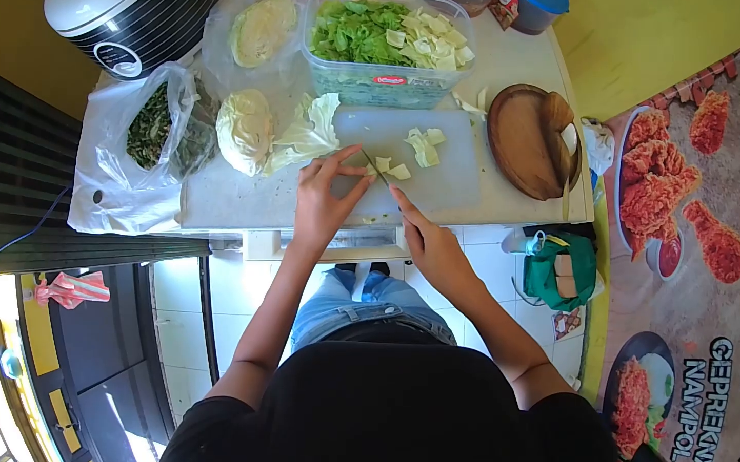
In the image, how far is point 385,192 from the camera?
1.424 ft

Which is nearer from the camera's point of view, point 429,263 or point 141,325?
point 429,263

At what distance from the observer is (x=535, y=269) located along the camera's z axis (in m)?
1.311

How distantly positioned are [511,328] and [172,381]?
1533mm

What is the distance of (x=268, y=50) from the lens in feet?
1.289

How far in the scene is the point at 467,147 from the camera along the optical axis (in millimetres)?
445

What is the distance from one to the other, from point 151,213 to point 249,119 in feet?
0.682

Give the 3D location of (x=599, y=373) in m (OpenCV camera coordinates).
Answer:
(1.267, 0.790, 1.254)

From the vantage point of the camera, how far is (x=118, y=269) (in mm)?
1128

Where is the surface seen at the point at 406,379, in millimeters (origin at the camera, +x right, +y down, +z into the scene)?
(32, 125, 245)

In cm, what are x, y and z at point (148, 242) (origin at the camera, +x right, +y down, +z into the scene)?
(-67.2, 4.3, 78.7)

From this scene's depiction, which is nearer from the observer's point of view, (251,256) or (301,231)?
(301,231)

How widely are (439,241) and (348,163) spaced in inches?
6.02

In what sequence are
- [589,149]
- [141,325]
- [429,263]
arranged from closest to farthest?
[429,263]
[141,325]
[589,149]

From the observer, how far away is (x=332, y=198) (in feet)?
1.236

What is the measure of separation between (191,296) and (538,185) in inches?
54.22

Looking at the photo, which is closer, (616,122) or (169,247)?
(169,247)

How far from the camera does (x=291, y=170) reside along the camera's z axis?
0.416 m

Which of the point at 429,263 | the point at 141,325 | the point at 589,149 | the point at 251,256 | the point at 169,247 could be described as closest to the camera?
the point at 429,263

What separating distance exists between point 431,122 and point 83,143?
59.9cm

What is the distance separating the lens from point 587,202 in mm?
476

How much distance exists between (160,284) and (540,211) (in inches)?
59.44

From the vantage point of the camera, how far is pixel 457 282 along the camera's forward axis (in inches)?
14.24
